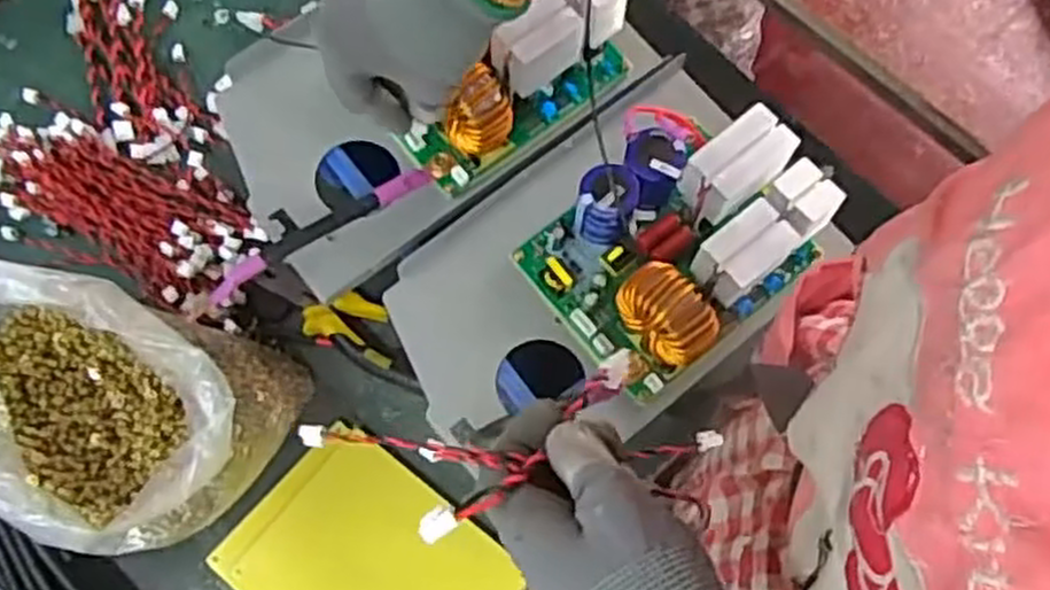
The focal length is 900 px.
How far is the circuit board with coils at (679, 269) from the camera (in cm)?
51.9
